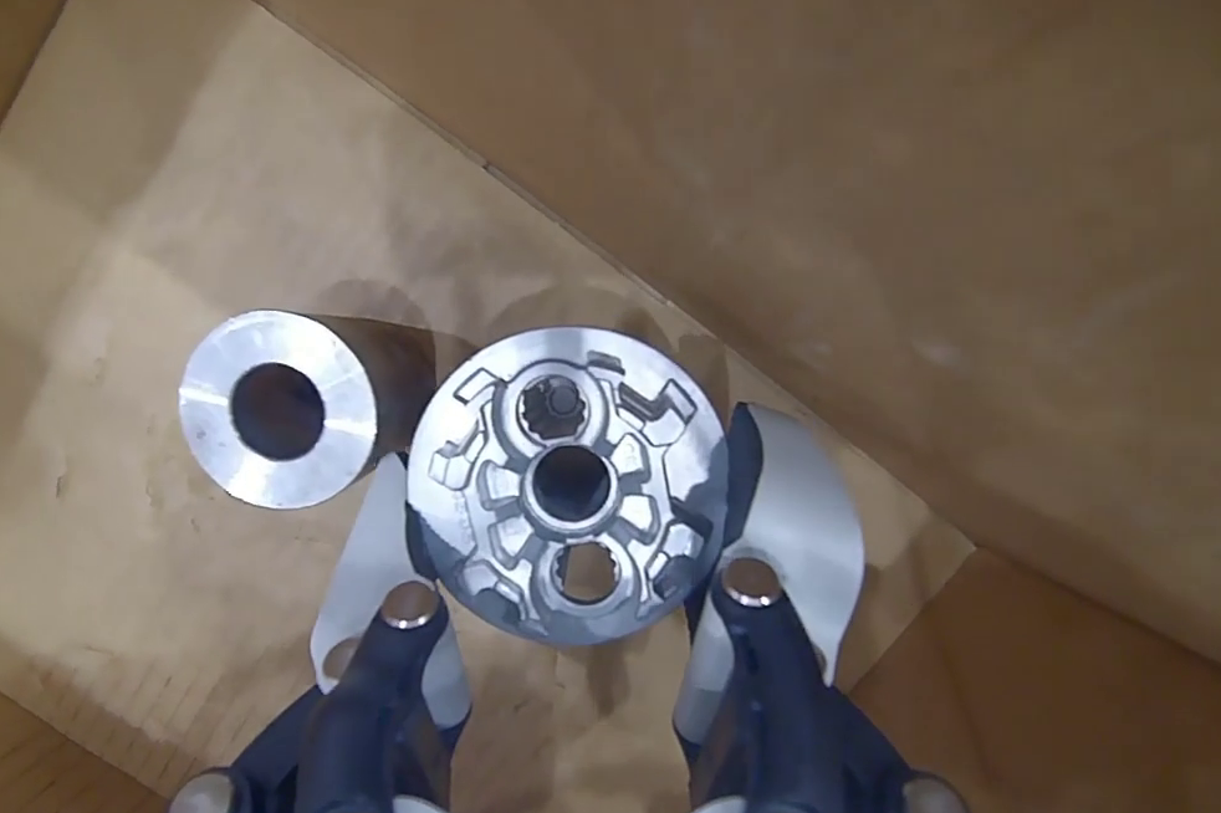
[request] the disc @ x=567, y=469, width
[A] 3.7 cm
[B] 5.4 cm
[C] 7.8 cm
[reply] [B] 5.4 cm
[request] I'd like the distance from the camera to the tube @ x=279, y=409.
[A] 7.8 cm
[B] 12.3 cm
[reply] [B] 12.3 cm
